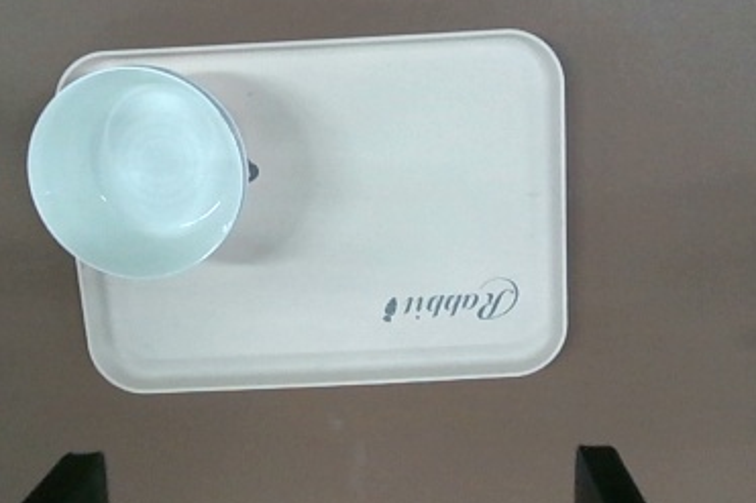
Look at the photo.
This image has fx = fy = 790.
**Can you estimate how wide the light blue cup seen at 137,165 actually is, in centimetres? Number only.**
11.9

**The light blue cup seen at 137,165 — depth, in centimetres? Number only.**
47.7

